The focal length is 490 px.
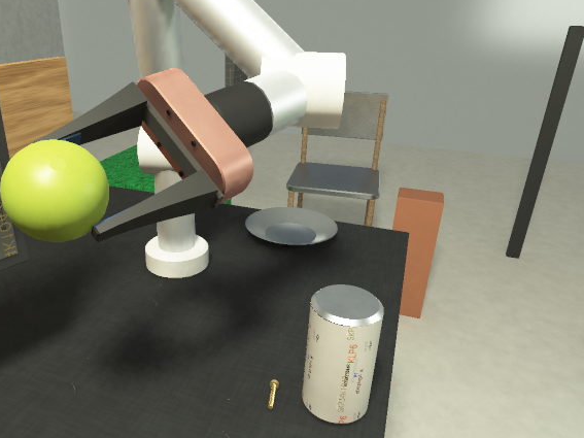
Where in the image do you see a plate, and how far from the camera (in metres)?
(290, 227), 0.883 metres

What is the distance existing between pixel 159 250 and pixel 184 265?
0.154 feet

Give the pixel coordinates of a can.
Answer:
(341, 352)

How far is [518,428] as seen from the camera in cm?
167.0

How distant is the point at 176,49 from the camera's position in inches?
21.88

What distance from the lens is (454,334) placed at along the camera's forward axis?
6.961 feet

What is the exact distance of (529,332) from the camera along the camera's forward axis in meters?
2.181

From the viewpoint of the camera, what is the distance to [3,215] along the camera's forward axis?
0.413 metres

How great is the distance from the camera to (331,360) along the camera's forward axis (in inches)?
17.45

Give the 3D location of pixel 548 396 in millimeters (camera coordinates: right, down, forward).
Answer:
(899, 630, 1825)

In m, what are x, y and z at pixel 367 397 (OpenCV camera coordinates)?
(0.071, 0.172, 0.475)

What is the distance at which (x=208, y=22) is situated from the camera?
1.557 feet

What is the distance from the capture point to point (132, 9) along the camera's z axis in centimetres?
51.9

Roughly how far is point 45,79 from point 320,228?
0.607 meters
